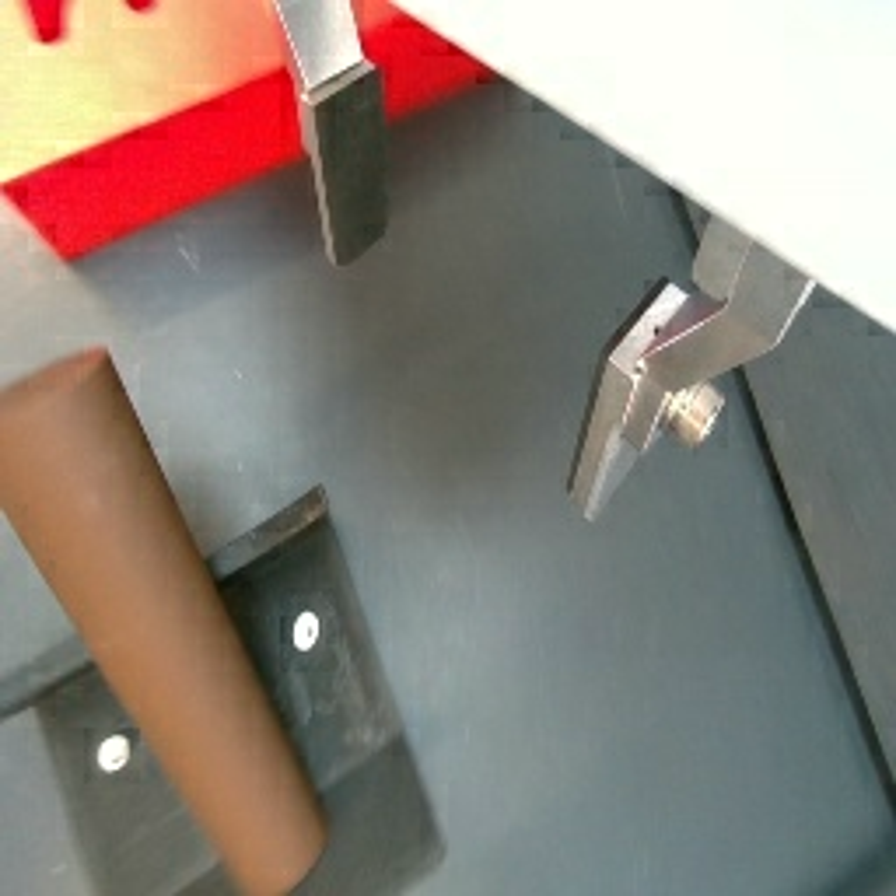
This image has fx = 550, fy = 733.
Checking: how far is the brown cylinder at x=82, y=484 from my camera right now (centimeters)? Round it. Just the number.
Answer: 12
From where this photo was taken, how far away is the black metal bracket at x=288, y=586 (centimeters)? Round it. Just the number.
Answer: 22
